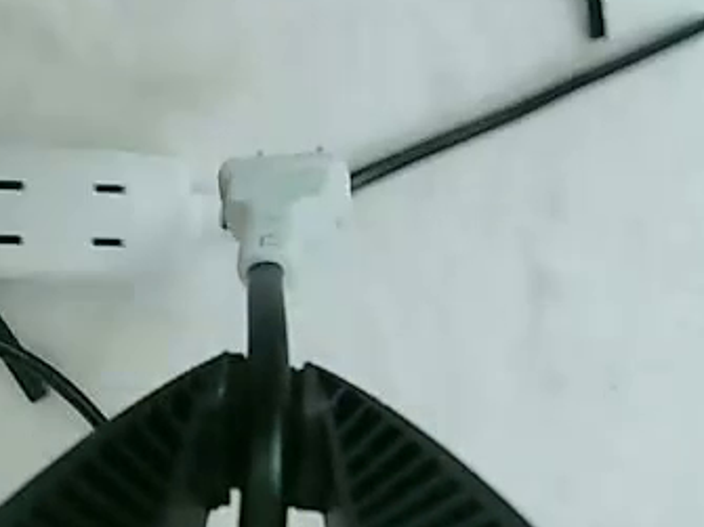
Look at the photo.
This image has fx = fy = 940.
Kindly provide the distance between the white outlet block at (78, 213) and pixel (475, 103). I need it in inches.

3.9

Kindly provide the distance between pixel (585, 454) and pixel (648, 160). I need it in inches.

3.0

Kindly provide the distance between pixel (57, 55) and pixel (509, 179). I need it in inches.

4.4

Kindly provide the distance between pixel (175, 5) and pixel (650, 202). I need it in inches.

5.0

